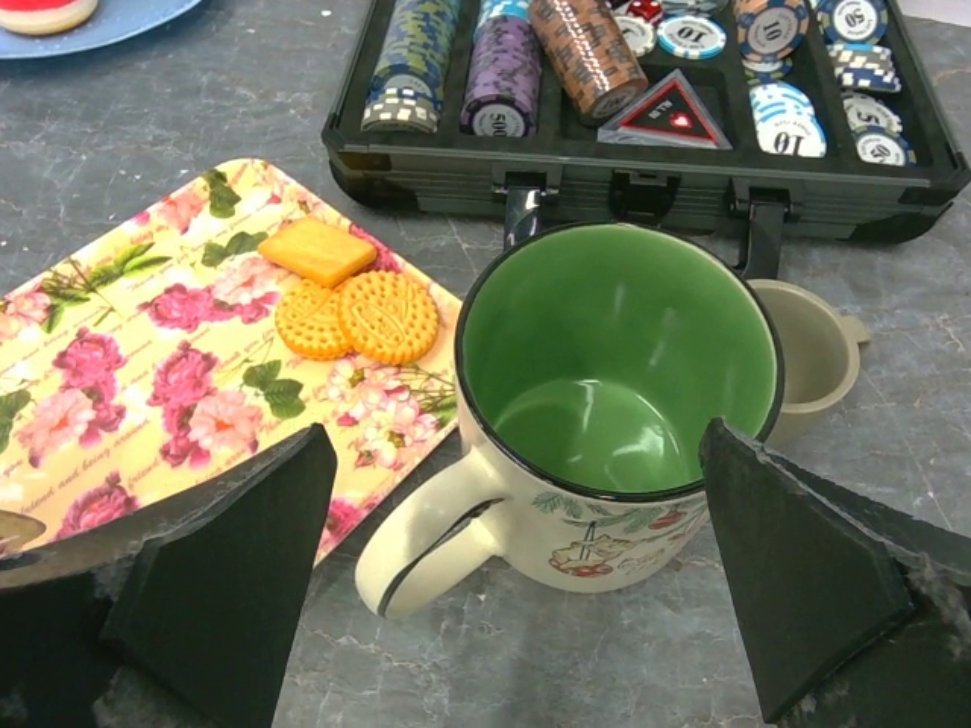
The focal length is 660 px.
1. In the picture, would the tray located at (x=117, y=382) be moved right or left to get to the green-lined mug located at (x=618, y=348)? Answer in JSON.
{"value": "right"}
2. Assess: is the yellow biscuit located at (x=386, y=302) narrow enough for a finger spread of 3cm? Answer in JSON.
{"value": false}
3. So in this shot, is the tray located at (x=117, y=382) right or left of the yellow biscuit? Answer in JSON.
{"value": "left"}
